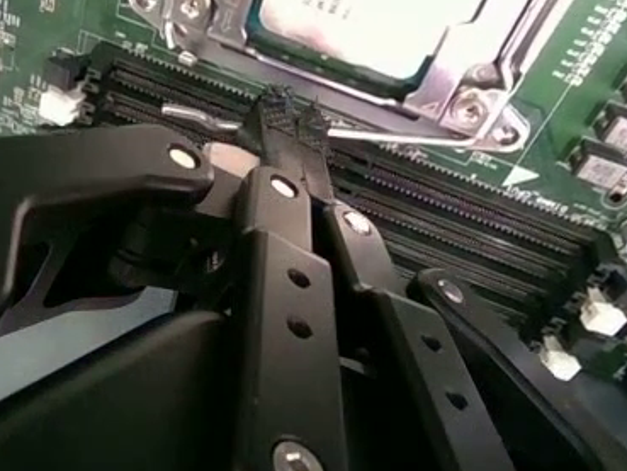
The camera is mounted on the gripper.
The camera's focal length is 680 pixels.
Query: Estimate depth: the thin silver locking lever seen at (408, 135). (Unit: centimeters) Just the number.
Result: 17
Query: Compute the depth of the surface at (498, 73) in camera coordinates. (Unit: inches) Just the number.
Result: 6
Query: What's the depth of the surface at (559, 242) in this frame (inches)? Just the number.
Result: 7
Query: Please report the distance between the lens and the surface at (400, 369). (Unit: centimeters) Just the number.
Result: 9
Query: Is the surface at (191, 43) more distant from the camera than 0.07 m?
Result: Yes.
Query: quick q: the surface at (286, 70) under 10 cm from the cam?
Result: No.
